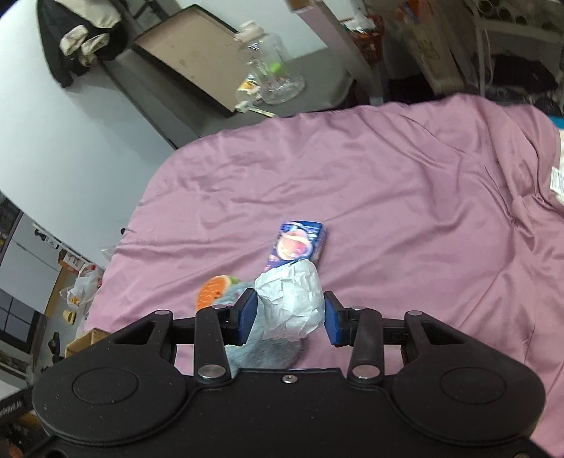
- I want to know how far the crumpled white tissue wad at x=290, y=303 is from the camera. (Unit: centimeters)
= 12.3
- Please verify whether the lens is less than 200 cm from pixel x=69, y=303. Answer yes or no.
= Yes
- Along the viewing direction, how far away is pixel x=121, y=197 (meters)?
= 1.257
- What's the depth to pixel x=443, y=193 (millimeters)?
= 242
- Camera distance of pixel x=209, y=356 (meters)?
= 0.063
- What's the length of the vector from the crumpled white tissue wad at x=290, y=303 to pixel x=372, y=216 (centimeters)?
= 16.7
